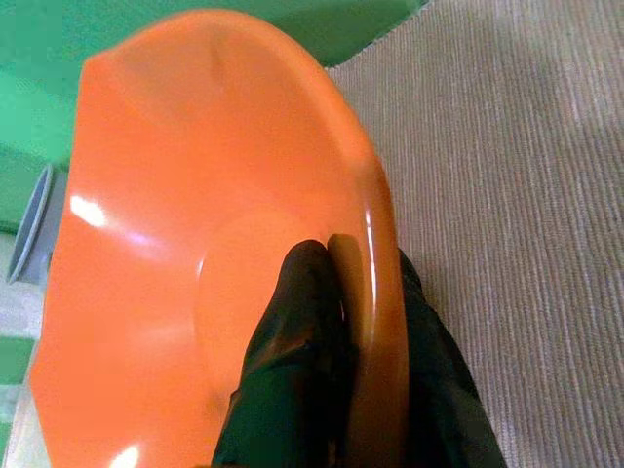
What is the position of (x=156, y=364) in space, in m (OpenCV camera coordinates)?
(-0.072, 0.063, 0.184)

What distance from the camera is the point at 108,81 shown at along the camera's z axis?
0.497ft

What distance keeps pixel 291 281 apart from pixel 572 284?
0.260 feet

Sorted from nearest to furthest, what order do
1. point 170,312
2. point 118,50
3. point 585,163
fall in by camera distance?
point 585,163
point 118,50
point 170,312

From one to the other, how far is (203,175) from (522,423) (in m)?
0.137

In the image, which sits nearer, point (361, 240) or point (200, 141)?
point (361, 240)

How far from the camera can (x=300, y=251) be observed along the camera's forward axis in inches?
3.42

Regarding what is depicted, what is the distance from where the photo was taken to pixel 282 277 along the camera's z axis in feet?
0.268

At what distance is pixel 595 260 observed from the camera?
0.338 ft

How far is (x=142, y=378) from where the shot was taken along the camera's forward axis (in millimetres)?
184

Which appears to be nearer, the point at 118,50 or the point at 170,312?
the point at 118,50

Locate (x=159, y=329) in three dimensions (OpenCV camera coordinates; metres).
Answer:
(-0.072, 0.047, 0.186)

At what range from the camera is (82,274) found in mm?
189

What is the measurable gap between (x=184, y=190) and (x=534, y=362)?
0.468 ft

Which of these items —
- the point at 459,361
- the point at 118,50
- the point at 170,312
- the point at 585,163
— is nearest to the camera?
the point at 459,361

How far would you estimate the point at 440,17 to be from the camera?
0.519 feet

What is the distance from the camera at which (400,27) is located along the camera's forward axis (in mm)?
172

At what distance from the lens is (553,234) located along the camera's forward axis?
0.112 m

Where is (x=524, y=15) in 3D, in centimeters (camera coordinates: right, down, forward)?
(7.2, -7.3, 13.3)

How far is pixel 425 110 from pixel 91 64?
0.132 m

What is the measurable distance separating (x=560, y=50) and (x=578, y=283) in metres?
0.074

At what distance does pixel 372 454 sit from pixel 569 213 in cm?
9.1

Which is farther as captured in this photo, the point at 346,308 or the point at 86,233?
the point at 86,233
